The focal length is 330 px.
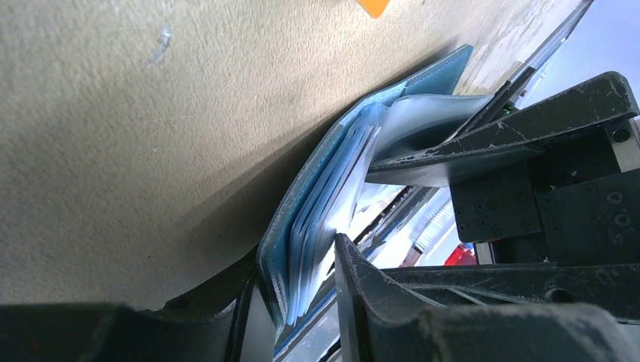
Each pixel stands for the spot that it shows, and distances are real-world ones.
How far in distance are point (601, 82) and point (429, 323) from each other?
0.537 ft

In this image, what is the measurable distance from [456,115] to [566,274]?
0.106 meters

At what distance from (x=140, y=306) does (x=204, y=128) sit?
0.066m

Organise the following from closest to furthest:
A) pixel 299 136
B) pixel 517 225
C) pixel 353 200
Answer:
pixel 299 136, pixel 353 200, pixel 517 225

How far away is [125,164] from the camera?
0.068 metres

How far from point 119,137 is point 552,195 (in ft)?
0.594

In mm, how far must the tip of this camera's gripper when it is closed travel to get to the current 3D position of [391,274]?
45

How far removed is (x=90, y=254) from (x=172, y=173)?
26 millimetres

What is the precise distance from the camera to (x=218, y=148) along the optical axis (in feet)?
0.284

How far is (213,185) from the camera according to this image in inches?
3.71

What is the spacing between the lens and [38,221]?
0.061m

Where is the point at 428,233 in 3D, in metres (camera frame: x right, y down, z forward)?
(0.224, 0.107, 0.701)

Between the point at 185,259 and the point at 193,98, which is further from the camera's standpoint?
the point at 185,259

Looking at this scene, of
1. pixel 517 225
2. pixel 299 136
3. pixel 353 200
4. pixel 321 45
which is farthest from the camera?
pixel 517 225

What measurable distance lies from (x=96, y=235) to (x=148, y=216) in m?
0.012

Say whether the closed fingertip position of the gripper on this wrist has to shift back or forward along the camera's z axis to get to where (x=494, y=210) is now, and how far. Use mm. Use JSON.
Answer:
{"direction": "forward", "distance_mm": 36}

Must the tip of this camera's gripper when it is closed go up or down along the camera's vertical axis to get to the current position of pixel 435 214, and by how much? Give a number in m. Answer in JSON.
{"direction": "down", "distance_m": 0.042}

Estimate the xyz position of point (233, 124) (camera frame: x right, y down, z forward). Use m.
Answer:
(-0.024, -0.016, 0.085)

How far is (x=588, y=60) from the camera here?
561 millimetres

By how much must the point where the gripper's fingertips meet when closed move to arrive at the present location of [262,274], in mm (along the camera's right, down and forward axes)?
(-11, 3, -51)

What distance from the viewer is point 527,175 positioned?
17.1 centimetres

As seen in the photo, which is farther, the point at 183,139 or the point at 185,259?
the point at 185,259

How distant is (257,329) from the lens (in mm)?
88

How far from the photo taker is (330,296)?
32.8 centimetres

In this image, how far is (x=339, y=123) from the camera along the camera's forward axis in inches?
4.85

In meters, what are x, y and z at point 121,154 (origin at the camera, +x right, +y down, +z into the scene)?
(-0.042, -0.006, 0.066)
